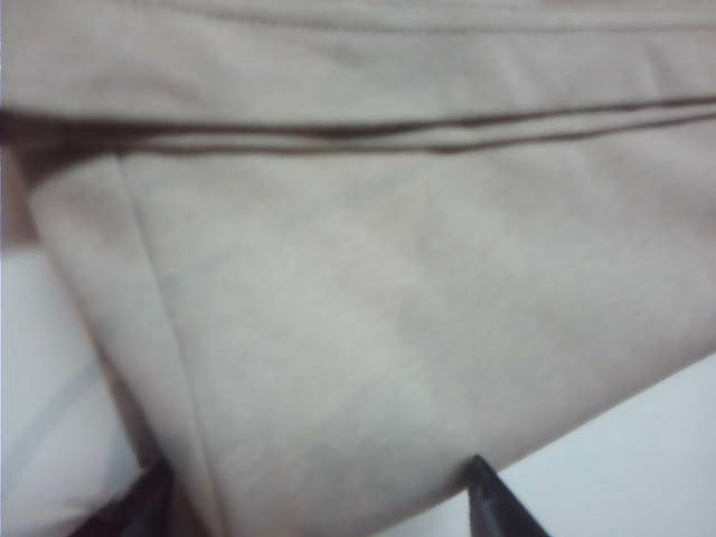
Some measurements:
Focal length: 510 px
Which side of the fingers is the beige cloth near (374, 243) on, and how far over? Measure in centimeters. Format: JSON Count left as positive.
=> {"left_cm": -1.0}
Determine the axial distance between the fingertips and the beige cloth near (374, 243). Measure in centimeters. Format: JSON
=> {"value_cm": 4.0}
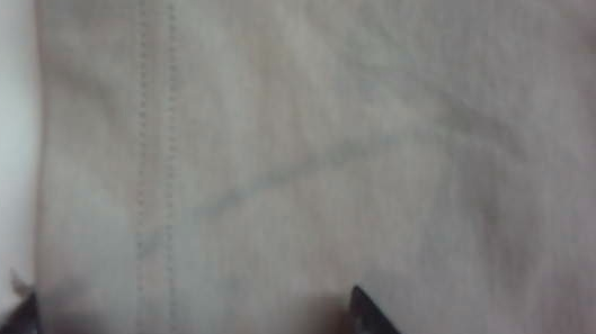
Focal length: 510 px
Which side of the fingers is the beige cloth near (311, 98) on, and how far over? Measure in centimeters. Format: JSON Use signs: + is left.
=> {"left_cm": -2.3}
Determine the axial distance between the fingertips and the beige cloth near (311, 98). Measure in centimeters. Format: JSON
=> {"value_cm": 3.1}
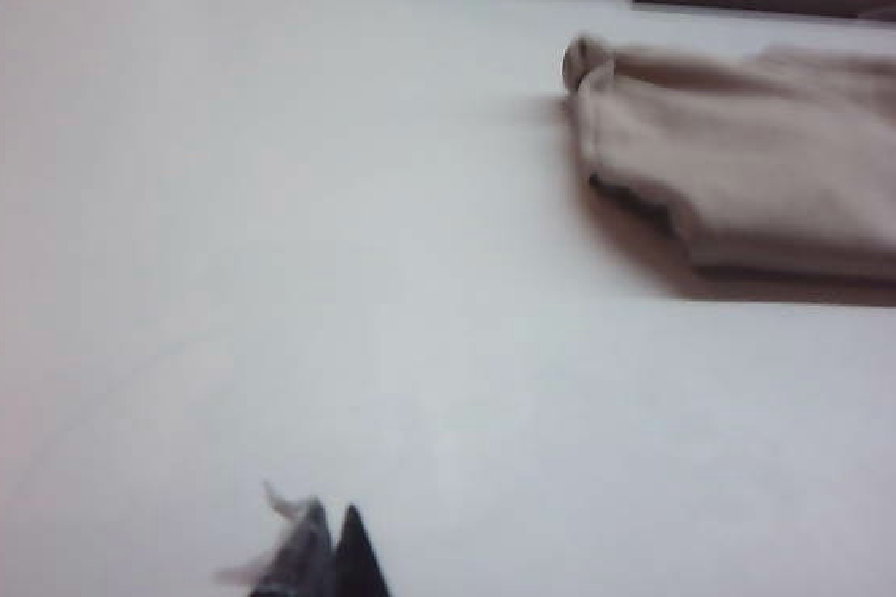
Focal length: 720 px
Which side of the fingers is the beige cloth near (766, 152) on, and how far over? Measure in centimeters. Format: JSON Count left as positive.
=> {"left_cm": -18.6}
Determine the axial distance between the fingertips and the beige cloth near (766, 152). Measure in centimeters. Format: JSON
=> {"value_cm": 27.1}
